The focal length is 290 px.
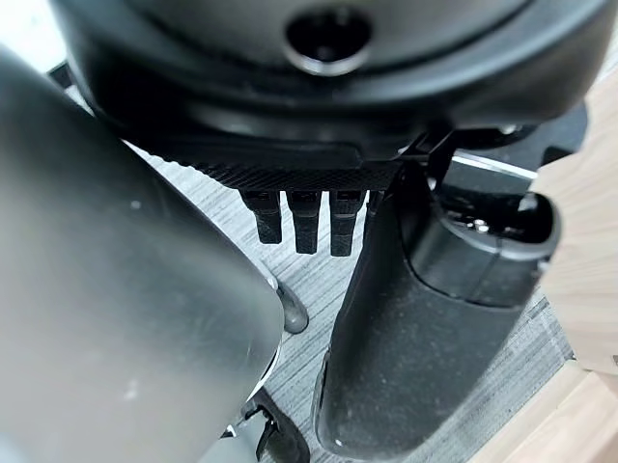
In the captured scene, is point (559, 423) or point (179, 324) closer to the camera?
point (179, 324)

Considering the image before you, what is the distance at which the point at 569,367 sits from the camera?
0.553 m

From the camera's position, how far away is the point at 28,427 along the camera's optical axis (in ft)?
0.205

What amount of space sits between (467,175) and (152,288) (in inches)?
3.15

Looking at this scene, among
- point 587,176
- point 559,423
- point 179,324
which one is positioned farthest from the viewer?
point 559,423

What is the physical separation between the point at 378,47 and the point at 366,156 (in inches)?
0.80

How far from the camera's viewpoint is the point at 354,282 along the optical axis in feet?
0.248

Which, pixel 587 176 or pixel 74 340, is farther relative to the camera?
pixel 587 176

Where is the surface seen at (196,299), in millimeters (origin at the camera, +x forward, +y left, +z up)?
(88, 39, -17)

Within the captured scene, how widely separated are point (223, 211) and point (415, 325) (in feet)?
1.994

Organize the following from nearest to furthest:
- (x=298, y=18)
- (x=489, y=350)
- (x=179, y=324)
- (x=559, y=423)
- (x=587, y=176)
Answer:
(x=298, y=18)
(x=489, y=350)
(x=179, y=324)
(x=587, y=176)
(x=559, y=423)

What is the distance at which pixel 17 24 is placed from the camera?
0.516 meters

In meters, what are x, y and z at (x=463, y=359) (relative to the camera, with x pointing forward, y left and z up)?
(0.064, -0.031, -0.026)

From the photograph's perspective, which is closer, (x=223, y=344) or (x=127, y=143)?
(x=127, y=143)

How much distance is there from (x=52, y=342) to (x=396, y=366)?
0.077m

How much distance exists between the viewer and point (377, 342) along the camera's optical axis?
6.8 centimetres

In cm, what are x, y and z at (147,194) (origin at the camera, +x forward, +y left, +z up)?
(7.3, 4.4, 1.2)

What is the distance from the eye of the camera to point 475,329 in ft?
0.197

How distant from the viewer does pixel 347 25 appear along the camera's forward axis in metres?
0.041

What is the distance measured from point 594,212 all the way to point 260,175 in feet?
1.574

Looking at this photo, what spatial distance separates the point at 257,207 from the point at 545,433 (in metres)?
0.686

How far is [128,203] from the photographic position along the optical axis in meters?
0.070

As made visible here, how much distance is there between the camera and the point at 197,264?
88 millimetres
